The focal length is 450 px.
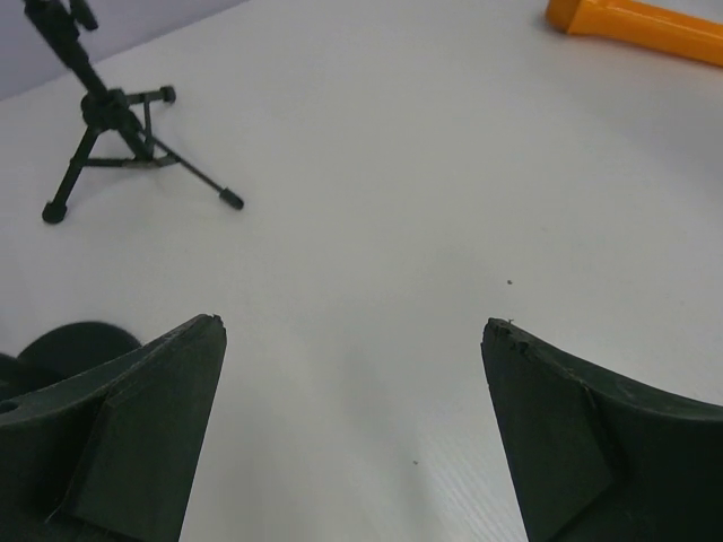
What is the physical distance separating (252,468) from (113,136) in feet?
1.17

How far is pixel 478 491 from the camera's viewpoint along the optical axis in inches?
11.24

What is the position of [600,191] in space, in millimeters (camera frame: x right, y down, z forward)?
(208, -72, 384)

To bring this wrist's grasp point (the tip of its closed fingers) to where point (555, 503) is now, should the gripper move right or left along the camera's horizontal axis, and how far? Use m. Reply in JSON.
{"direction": "right", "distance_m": 0.046}

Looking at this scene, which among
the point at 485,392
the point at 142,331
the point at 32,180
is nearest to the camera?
the point at 485,392

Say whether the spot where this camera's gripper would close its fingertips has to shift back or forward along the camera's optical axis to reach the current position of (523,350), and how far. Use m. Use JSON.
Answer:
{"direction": "back", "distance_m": 0.035}

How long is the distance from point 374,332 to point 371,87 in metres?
0.27

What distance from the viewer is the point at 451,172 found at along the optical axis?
0.40 meters

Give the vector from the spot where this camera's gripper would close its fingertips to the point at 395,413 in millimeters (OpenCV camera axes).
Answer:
(27, 80, 161)

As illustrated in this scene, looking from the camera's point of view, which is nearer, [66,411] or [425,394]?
[66,411]

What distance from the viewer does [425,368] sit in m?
0.32

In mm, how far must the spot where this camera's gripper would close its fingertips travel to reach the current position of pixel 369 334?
191

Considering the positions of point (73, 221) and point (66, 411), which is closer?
point (66, 411)

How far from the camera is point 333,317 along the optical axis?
346 mm

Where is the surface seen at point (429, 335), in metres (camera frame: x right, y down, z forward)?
(0.051, 0.047, 0.335)

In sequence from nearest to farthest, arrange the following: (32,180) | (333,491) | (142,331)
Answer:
(333,491) < (142,331) < (32,180)

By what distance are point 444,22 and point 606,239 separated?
1.018 ft

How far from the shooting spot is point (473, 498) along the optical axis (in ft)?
0.93

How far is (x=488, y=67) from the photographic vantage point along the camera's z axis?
0.46 metres

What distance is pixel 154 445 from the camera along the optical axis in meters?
0.10

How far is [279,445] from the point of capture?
0.30m

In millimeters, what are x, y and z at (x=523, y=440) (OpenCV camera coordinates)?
(42, 44, 114)

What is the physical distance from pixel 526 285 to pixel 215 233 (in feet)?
0.87

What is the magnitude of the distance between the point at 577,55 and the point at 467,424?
1.310 feet

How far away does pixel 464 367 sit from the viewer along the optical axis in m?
0.32

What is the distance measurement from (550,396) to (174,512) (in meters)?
0.10
